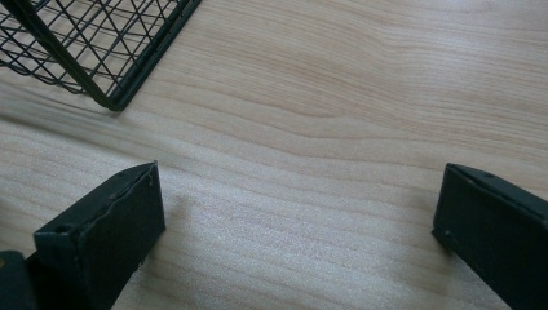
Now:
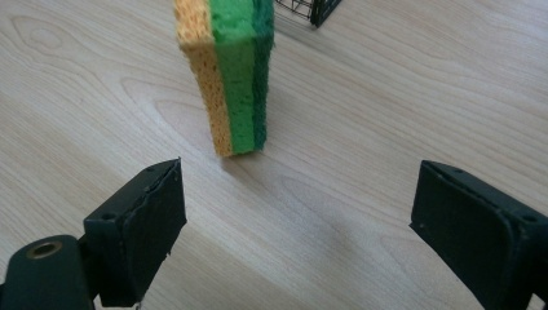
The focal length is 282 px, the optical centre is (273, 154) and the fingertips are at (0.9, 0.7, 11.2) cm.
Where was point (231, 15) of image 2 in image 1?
out of view
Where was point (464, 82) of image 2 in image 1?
[369, 148]
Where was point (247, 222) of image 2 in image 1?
out of view
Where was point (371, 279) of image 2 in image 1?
out of view
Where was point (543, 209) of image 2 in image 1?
out of view
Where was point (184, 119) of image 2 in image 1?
out of view
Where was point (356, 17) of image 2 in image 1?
[185, 78]
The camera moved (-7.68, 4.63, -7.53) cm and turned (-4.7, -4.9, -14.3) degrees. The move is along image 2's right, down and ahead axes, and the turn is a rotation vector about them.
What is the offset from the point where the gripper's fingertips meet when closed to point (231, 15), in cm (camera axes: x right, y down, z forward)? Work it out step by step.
Same point in image 1: out of view, so can't triangulate
Estimated depth ~ 7.3 cm
Right of the camera = (x - centre x) * depth / focal length = (231 - 273) * 7.3 / 282 = -1.1 cm
Down from the camera = (y - centre y) * depth / focal length = (15 - 154) * 7.3 / 282 = -3.6 cm
Offset = (right, down, depth) - fingertips = (-1.1, -3.6, 7.3) - (0.9, 0.7, 11.2) = (-2.0, -4.3, -3.9) cm
Would closing now pinch that exact spot? no
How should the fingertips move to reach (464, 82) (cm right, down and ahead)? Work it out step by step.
Same point in image 1: (369, 148)
Lens distortion: small
With the camera's turn undone = (369, 148) rotated by (4.7, 4.9, 14.3) degrees = (398, 152)
Disparity in y = 152 - 82 = 70 px
Pixels from centre = 152 - 154 = -2 px
Depth = (focal length * move down - pixels from centre * move ahead) / disparity = (282 * 4.63 - (-2) * (-7.53)) / 70 = (1305.66 - 15.06) / 70 = 1290.6 / 70 = 18.4 cm
Right of the camera ~ 12.6 cm
Down from the camera ~ -4.8 cm
Offset = (right, down, depth) - fingertips = (12.6, -4.8, 18.4) - (0.9, 0.7, 11.2) = (11.7, -5.5, 7.2) cm
Would closing now pinch that exact spot? no
